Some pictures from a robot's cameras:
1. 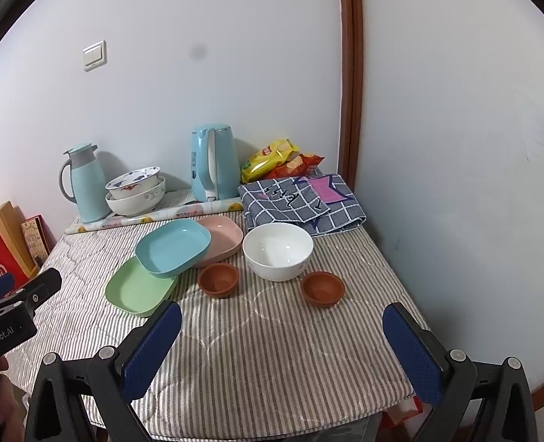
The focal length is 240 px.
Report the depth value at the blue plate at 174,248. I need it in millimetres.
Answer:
435 mm.
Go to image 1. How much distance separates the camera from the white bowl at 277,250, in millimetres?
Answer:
451 mm.
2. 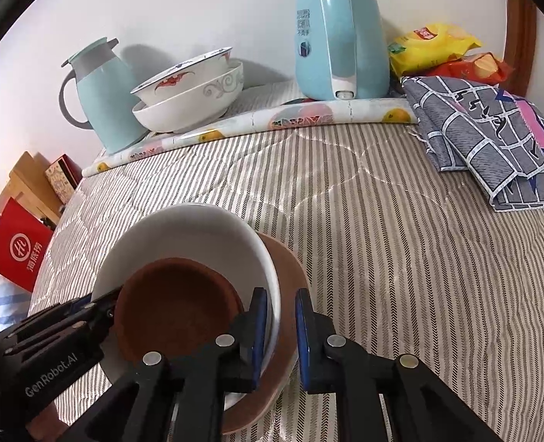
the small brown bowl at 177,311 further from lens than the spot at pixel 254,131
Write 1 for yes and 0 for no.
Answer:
0
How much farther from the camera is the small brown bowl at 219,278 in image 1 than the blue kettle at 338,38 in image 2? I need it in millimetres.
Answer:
224 mm.
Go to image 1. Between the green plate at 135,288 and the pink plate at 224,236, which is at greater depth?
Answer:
The pink plate.
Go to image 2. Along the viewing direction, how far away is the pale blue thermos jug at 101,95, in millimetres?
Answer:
302 mm.
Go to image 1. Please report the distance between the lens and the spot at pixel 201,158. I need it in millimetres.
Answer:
524 mm.
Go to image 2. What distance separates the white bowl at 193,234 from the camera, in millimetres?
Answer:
147 mm.
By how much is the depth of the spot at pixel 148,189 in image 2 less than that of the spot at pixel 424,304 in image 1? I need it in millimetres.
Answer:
167 mm.
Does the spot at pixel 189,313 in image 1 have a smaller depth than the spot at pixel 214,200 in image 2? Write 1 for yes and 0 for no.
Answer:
0
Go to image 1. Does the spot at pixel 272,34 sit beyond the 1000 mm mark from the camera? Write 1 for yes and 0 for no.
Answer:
0
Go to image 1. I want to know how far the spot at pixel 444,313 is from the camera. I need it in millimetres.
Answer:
385 mm.
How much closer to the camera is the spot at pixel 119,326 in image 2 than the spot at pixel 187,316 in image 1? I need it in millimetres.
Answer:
251 mm.
